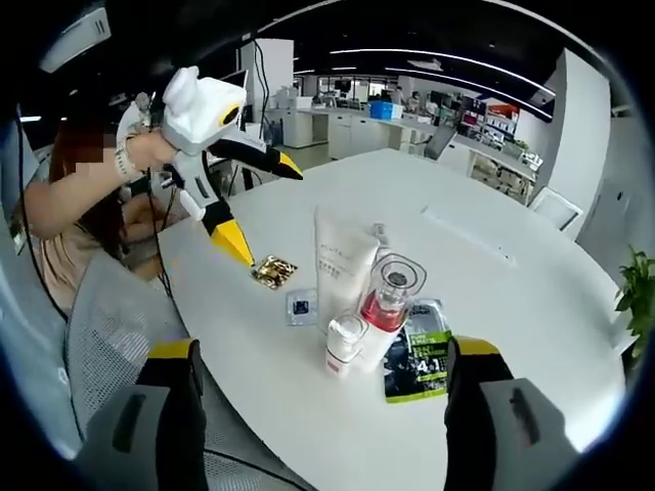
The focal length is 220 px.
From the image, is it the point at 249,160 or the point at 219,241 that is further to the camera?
the point at 249,160

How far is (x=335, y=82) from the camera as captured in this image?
13.758ft

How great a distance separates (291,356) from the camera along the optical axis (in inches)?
9.94

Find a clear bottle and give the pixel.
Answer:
(390, 292)

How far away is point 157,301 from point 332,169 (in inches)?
27.32

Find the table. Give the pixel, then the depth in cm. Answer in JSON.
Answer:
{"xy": [491, 307], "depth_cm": 29.8}

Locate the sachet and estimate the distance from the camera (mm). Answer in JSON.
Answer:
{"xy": [274, 271], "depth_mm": 368}

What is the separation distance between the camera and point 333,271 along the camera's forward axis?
181 millimetres

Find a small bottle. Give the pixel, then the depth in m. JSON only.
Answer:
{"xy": [344, 343], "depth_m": 0.161}

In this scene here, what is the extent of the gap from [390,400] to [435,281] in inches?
8.96

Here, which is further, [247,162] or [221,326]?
[221,326]

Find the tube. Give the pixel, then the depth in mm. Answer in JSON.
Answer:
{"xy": [341, 268], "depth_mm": 175}

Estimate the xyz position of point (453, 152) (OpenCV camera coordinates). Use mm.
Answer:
(1321, -949, 1779)

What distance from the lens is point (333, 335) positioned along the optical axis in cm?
16.5

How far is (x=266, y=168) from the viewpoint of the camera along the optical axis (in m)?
0.255

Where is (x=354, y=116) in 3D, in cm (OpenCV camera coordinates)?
(38.3, -166.9, 241.0)

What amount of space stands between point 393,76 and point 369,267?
5.888 m

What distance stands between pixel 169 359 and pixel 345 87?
5.739 meters

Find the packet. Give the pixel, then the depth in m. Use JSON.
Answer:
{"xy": [420, 358], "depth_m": 0.240}

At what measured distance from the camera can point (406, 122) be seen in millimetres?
2474

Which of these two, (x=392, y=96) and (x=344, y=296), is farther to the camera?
(x=392, y=96)

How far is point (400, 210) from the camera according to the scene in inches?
21.53

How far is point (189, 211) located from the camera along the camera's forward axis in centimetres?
17.4
